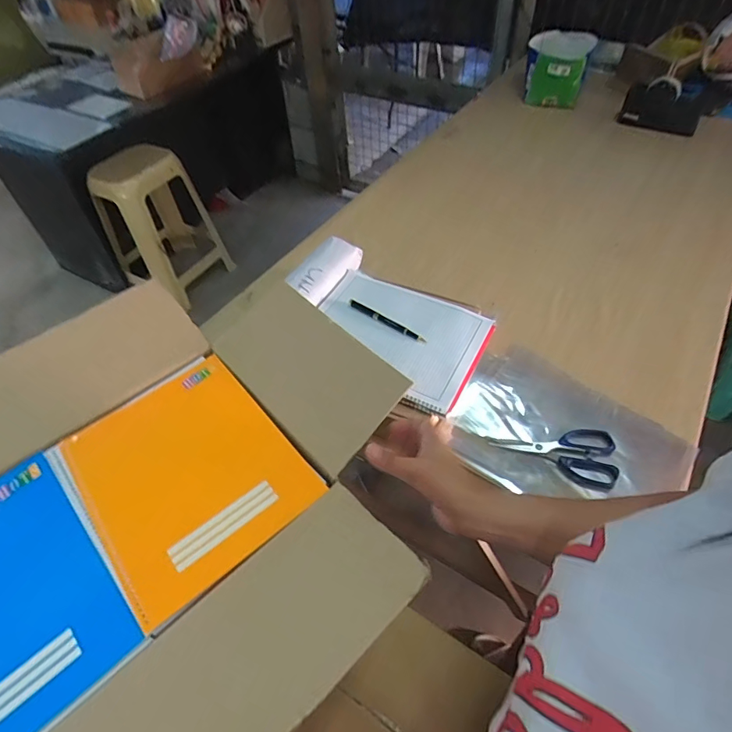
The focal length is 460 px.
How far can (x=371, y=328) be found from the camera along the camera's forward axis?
2.615 ft

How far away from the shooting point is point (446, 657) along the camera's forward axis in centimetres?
64.7

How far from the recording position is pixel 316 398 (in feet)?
1.801

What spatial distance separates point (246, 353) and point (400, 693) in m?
0.502

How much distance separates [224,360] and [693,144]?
2.052 meters

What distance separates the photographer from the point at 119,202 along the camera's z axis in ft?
6.950

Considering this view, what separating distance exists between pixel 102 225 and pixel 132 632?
96.18 inches

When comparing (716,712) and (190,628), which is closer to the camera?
(716,712)

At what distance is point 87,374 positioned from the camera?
0.587 metres

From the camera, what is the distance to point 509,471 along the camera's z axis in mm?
697

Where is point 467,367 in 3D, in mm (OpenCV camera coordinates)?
(165, 2, 741)

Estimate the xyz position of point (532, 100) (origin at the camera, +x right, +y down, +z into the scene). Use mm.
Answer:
(734, -1171, 2013)

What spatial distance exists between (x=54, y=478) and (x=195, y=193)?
2.297 metres

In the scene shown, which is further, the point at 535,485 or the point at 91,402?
the point at 535,485

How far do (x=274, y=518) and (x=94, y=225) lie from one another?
2382 millimetres

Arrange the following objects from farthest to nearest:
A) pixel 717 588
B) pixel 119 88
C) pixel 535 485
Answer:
pixel 119 88, pixel 535 485, pixel 717 588

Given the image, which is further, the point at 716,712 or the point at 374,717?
the point at 374,717

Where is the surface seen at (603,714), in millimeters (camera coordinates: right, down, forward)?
(111, 162, 212)

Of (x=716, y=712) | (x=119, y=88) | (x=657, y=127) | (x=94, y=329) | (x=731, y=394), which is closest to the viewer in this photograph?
(x=716, y=712)

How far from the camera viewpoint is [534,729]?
0.741 feet

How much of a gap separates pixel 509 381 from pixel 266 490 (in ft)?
1.604

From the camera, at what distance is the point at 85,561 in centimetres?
45.6

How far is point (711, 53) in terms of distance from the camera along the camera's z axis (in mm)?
2043
